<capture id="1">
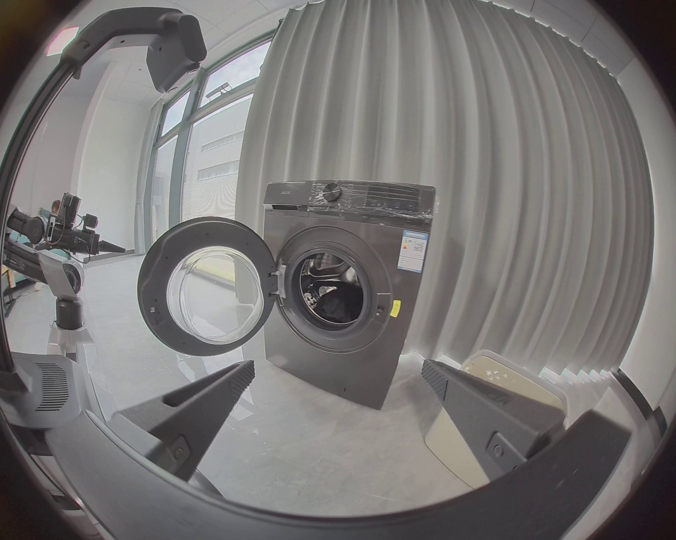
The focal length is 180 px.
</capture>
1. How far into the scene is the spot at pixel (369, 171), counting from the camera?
36 inches
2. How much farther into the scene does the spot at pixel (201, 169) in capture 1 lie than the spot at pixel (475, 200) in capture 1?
38 inches
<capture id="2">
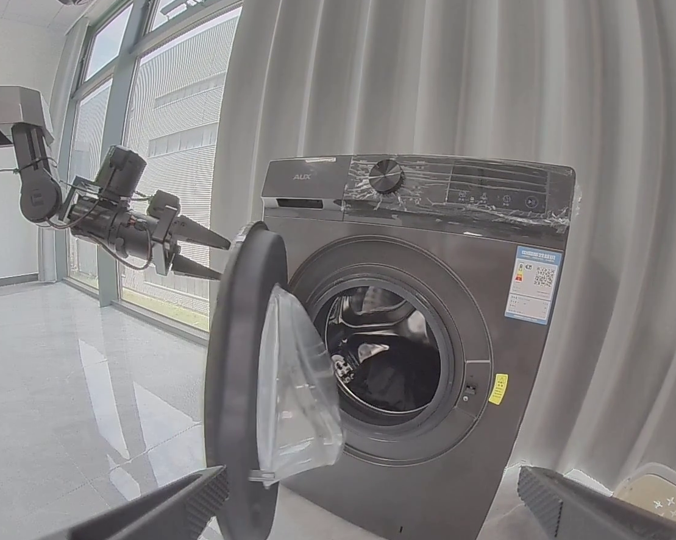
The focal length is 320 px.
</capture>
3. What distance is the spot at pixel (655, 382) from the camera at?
23 inches
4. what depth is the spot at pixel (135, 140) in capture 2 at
84 inches
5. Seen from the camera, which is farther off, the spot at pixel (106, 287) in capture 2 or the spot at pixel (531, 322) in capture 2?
the spot at pixel (106, 287) in capture 2
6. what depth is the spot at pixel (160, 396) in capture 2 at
45 inches
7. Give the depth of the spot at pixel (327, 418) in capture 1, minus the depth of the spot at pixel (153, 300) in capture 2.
-63 inches
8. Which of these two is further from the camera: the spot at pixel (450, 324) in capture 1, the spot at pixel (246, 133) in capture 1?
the spot at pixel (246, 133) in capture 1
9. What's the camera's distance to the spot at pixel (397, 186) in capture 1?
18 inches
